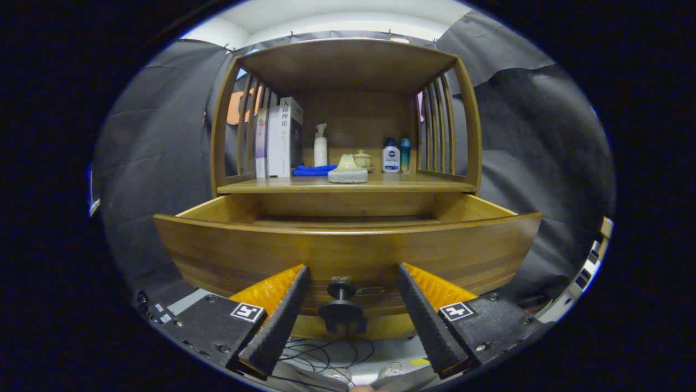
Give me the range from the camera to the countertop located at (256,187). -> 0.298m.
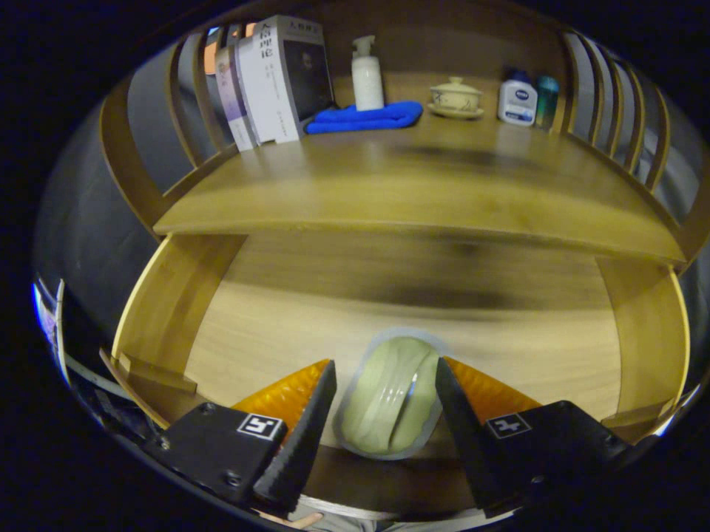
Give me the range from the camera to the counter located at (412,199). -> 0.125m.
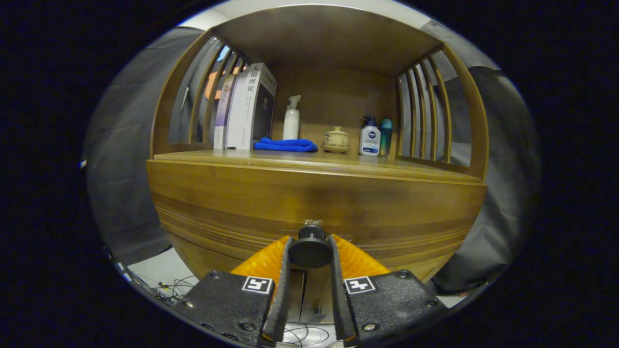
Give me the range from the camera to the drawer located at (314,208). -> 0.148m.
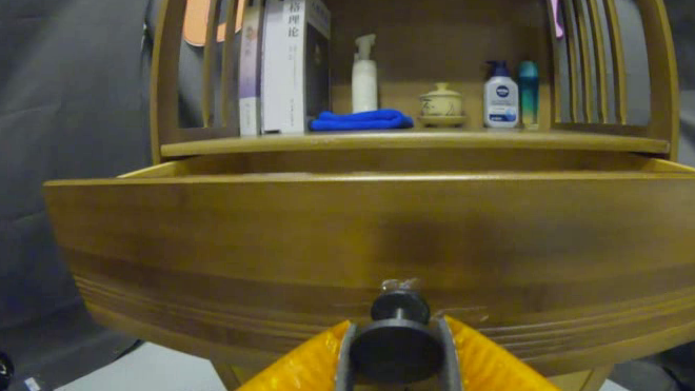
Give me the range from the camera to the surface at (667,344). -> 0.123m.
